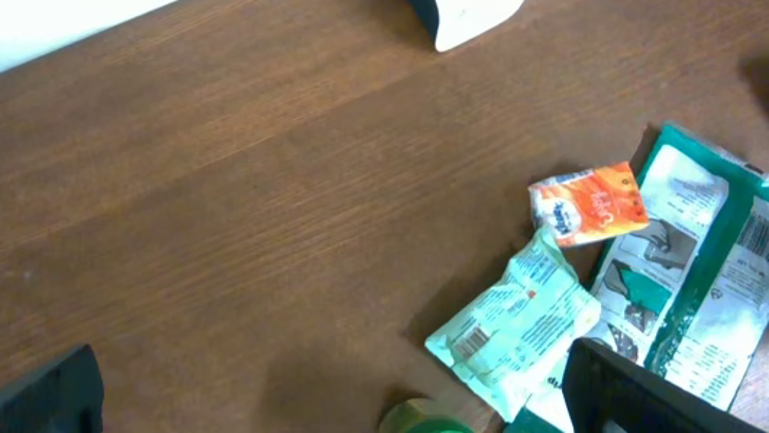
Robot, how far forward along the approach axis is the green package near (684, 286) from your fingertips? 227 millimeters
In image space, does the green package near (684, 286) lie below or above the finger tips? Above
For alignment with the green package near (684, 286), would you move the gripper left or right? Right
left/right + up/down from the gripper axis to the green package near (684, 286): Right: 271 millimeters / down: 145 millimeters
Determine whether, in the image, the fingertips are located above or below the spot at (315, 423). Above
